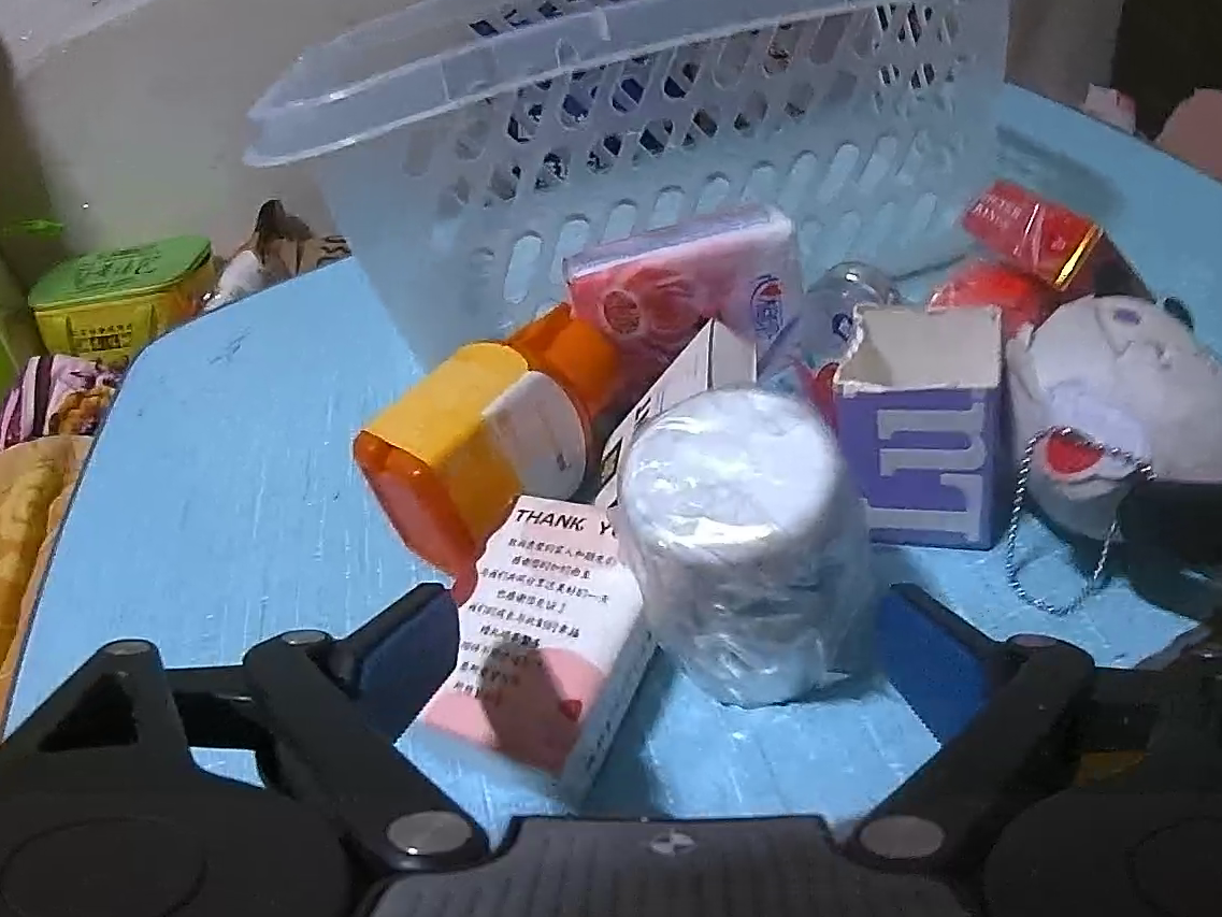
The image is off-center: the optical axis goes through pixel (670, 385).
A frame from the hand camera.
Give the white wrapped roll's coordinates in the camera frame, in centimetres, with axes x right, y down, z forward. [1.3, 2.2, 12.8]
